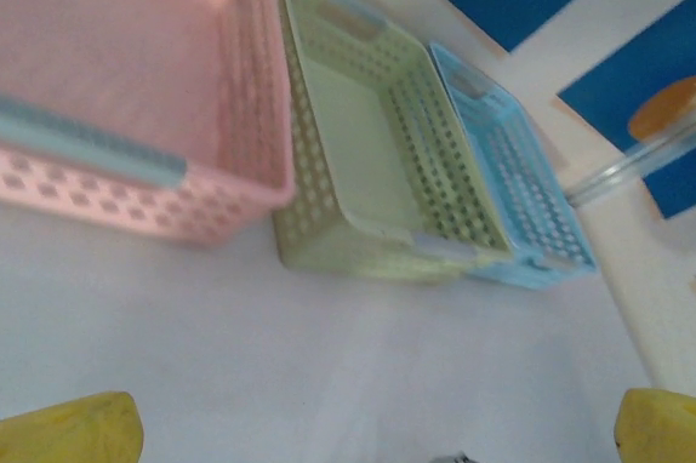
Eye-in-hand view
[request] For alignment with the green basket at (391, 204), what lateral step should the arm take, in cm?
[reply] Right by 1.8 centimetres
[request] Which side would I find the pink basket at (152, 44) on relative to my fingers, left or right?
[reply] Left
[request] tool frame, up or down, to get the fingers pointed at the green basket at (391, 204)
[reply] Down
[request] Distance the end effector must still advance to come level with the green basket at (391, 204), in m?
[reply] Roughly 0.386 metres
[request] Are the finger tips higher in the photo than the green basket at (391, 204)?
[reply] No
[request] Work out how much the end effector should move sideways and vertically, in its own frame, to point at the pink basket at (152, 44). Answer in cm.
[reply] Left by 17.3 centimetres; up by 4.8 centimetres
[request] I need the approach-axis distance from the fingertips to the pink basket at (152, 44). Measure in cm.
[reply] Roughly 32.6 centimetres
